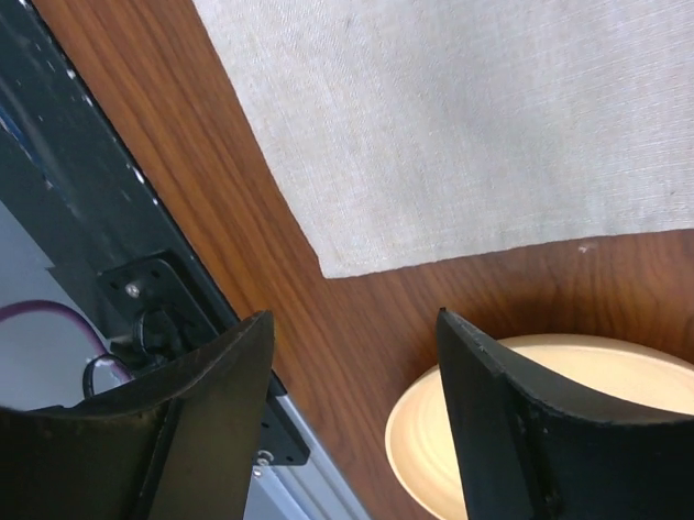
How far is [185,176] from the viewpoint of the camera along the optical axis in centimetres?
23.4

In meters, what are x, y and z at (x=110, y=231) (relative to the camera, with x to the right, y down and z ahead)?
(-0.145, -0.018, 0.268)

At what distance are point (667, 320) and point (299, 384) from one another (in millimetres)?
219

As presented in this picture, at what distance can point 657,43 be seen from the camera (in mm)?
143

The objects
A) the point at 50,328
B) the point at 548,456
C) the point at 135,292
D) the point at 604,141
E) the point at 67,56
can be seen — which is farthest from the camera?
the point at 50,328

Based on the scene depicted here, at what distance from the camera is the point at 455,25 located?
158 mm

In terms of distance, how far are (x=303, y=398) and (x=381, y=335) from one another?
0.09 metres

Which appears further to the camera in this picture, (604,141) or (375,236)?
(375,236)

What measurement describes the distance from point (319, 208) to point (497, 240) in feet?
0.29

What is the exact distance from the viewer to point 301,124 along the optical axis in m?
0.20

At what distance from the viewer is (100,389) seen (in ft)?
1.19

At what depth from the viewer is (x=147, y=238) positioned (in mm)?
263

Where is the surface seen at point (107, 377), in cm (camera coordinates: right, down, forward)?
(-19.6, 9.6, 35.4)

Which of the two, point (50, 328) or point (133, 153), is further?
point (50, 328)

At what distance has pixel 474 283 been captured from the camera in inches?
8.49

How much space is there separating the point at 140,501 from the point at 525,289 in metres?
0.19

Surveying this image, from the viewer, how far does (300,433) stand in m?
0.33

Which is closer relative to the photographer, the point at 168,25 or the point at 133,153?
the point at 168,25

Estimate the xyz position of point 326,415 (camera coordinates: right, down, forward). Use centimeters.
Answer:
(-1.5, 11.3, 31.3)

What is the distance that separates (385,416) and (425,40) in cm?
23.1

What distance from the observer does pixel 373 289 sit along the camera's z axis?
9.34 inches

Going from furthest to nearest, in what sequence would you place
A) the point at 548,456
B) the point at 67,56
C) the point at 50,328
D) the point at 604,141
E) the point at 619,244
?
the point at 50,328 > the point at 67,56 > the point at 619,244 > the point at 604,141 > the point at 548,456

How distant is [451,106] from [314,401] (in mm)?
222
